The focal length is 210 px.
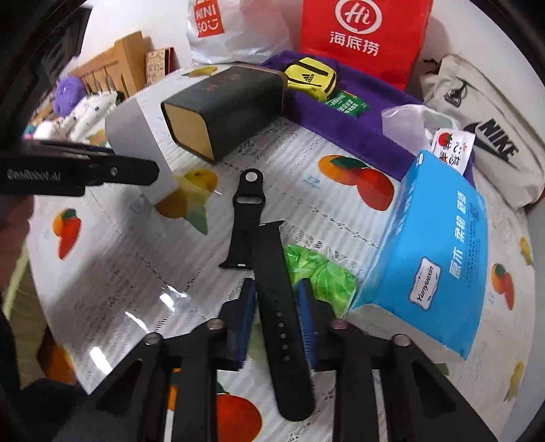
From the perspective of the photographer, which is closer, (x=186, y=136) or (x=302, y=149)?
(x=186, y=136)

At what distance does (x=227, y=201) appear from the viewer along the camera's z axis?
6.93 inches

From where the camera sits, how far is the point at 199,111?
5.67 inches

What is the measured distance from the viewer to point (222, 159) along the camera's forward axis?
19.9 centimetres

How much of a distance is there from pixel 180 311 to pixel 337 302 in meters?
0.106

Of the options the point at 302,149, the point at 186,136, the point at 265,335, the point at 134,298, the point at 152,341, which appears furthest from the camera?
the point at 302,149

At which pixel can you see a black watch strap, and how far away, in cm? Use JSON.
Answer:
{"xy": [279, 306], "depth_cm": 11.3}

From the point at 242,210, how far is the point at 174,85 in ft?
1.141

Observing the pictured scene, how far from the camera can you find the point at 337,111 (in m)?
0.190

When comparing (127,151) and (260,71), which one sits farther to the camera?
(260,71)

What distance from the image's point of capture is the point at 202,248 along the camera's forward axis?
0.154 metres

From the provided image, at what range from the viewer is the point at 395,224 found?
0.428 ft

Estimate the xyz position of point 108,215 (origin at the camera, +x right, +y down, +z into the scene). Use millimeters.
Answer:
(-172, -17, 163)

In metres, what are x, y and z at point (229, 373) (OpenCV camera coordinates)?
(-0.031, 0.094, 0.112)

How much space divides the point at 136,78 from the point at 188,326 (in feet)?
3.227

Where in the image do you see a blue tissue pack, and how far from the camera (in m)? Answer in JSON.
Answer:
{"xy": [429, 265], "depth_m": 0.092}

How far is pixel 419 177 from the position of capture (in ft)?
0.417

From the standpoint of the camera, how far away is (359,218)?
17.4 centimetres

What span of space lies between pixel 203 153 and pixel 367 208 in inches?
6.56
